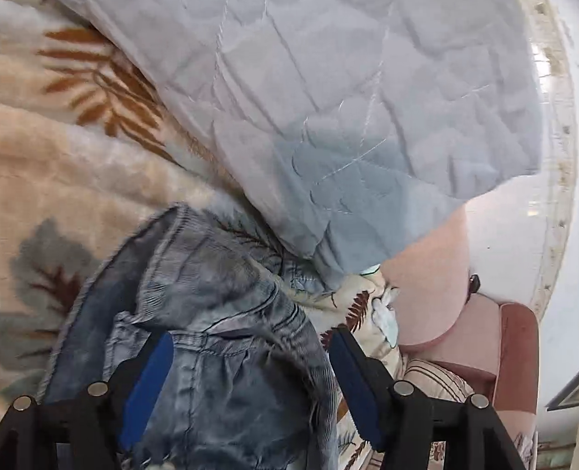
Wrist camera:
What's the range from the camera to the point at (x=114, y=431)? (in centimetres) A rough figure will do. approximately 5 cm
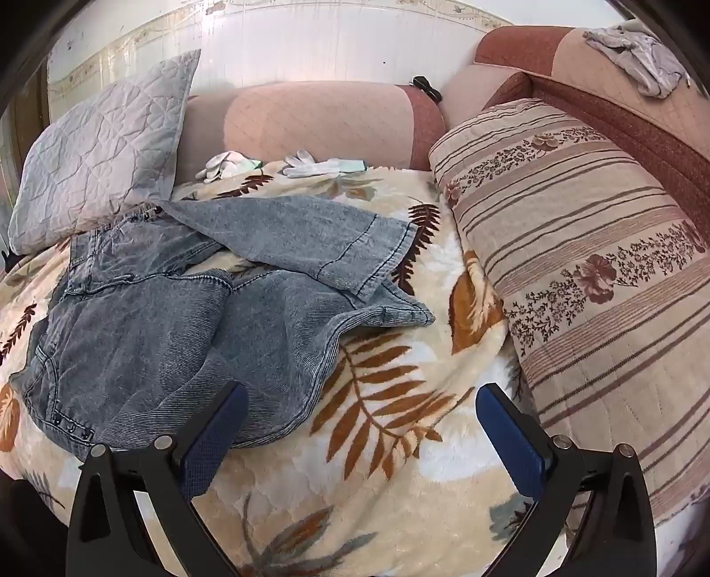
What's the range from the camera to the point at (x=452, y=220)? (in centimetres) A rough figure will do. approximately 41 cm
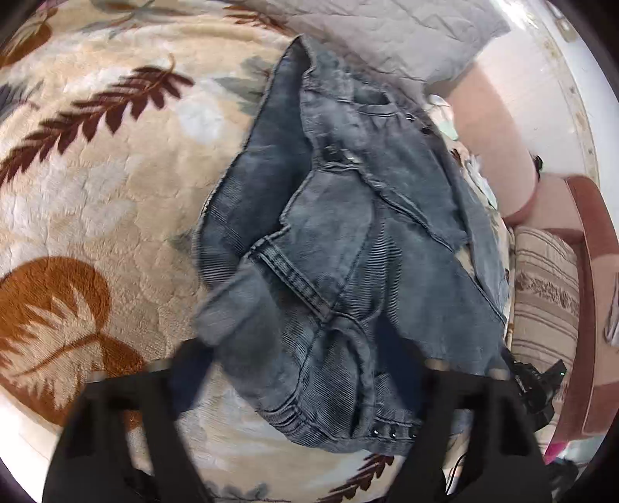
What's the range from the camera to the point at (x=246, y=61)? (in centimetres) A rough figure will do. approximately 18 cm
